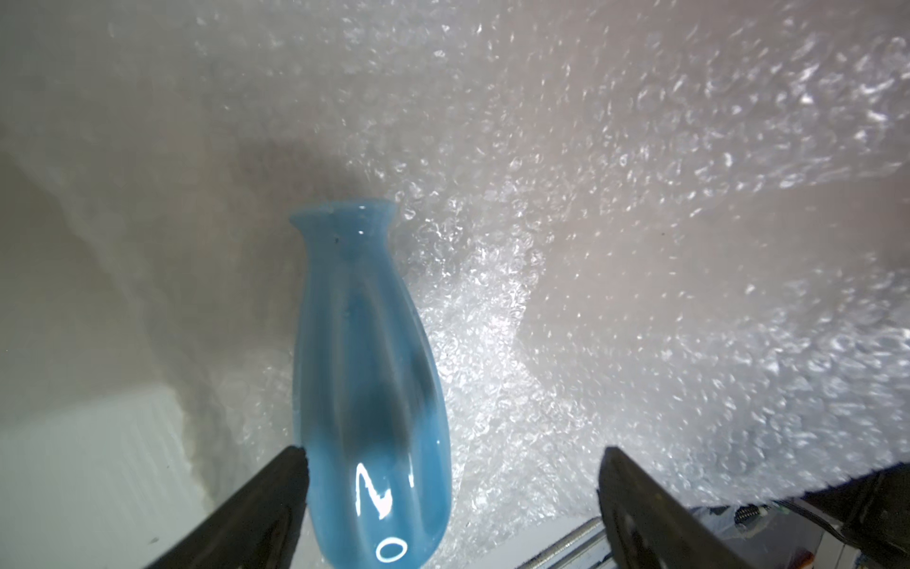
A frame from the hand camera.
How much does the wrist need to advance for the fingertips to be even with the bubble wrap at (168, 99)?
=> Approx. 57 mm.
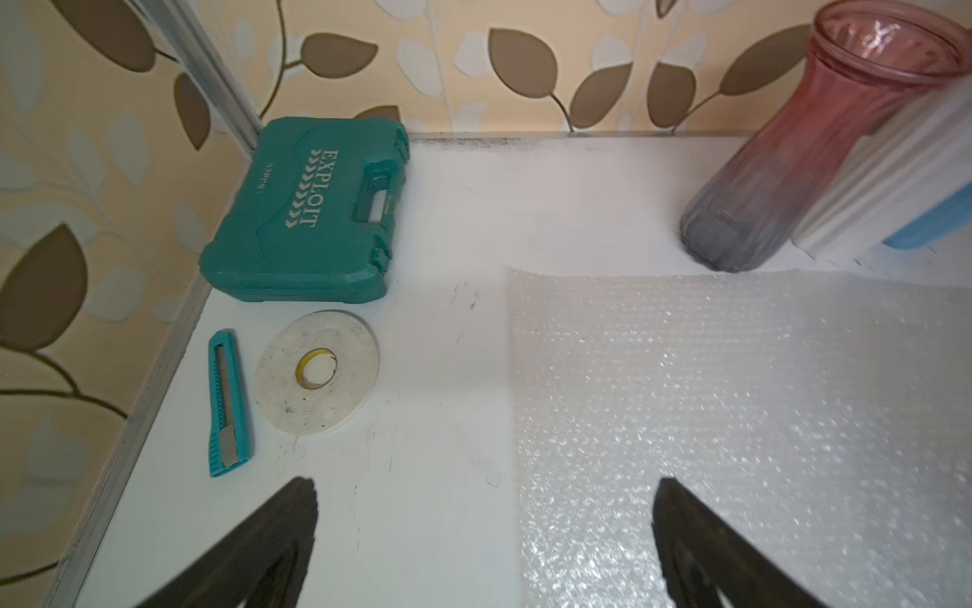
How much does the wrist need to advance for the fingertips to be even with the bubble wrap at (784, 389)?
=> Approx. 199 mm.
